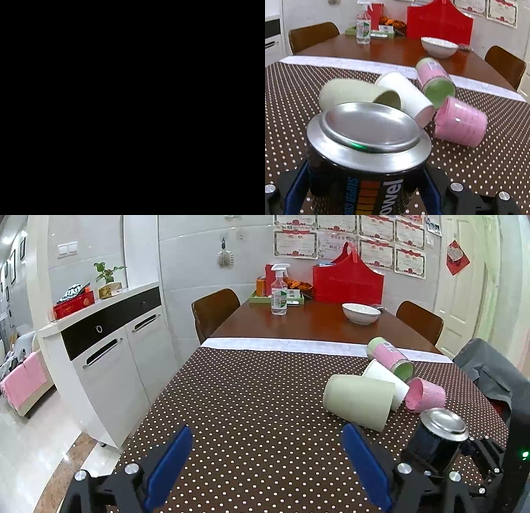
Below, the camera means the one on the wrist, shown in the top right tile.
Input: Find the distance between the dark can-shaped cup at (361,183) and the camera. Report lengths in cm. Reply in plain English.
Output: Along the camera's viewing axis, the dark can-shaped cup at (361,183) is 7 centimeters out.
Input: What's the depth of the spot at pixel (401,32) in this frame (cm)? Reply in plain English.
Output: Looking through the camera, the spot at pixel (401,32) is about 109 centimeters away.
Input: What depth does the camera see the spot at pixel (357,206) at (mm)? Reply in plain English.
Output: The spot at pixel (357,206) has a depth from the camera of 72 millimeters.
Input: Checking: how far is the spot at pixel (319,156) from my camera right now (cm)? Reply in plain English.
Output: The distance from the camera to the spot at pixel (319,156) is 7 centimeters.
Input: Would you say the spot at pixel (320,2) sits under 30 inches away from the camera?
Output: nope
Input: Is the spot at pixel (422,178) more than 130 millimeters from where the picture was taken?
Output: nope
